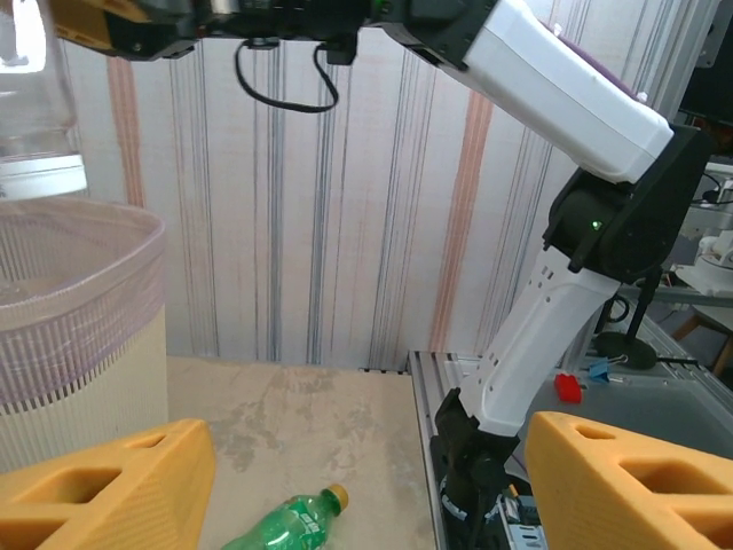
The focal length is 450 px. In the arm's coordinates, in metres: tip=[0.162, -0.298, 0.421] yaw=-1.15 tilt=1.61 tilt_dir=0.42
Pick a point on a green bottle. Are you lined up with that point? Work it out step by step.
Green bottle: pixel (299, 524)
Going straight down, the gripper lands: below the image
Offset right in the image ≈ -0.042 m
Offset up in the image ≈ 0.232 m
Image right, in the arm's axes = (cos(yaw), sin(yaw)) = (cos(-1.15), sin(-1.15)) = (0.408, -0.913)
Image up, in the arm's axes = (-sin(yaw), cos(yaw)) = (0.913, 0.408)
Move = offset right × image right + offset up × image up = -0.042 × (0.408, -0.913) + 0.232 × (0.913, 0.408) = (0.195, 0.133) m
Goal = tip + move = (0.162, -0.298) + (0.195, 0.133) = (0.357, -0.165) m
Distance to move = √(0.195² + 0.133²) = 0.236 m
Lined up (within 0.02 m)? 0.236 ≥ 0.02, so no
